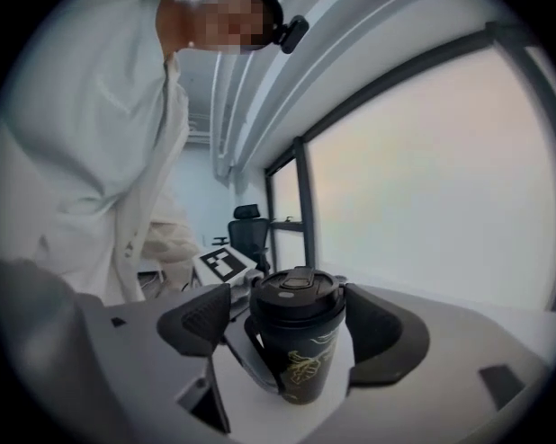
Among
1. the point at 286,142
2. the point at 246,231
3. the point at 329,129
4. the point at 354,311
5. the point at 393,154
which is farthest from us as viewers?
the point at 246,231

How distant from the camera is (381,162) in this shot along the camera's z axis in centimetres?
63.0

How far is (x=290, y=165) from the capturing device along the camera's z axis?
1.486m

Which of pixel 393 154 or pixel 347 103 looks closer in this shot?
pixel 393 154

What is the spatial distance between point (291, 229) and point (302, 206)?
0.408m

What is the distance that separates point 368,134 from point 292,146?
0.814m

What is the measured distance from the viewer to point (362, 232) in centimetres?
79.8

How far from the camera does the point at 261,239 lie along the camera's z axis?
1.466m

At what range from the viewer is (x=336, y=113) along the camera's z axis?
785mm

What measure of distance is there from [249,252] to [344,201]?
1.093m

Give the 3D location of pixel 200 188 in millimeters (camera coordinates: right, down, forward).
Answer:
(-1746, -754, 2766)

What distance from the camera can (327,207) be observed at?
1067 millimetres

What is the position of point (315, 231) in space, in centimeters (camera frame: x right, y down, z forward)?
(33.7, 8.6, 119.3)

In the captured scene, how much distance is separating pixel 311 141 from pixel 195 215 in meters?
2.734

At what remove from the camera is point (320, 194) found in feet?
3.683

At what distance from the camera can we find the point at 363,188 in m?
0.758

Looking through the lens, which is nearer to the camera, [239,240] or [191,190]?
[239,240]

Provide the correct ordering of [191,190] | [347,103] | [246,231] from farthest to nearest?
[191,190], [246,231], [347,103]

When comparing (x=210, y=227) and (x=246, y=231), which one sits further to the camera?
(x=210, y=227)

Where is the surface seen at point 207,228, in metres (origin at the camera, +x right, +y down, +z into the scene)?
(-1.571, 0.151, 2.829)

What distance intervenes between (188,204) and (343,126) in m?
3.097

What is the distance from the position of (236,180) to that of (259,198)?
882 millimetres

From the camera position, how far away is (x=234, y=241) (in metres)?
1.559
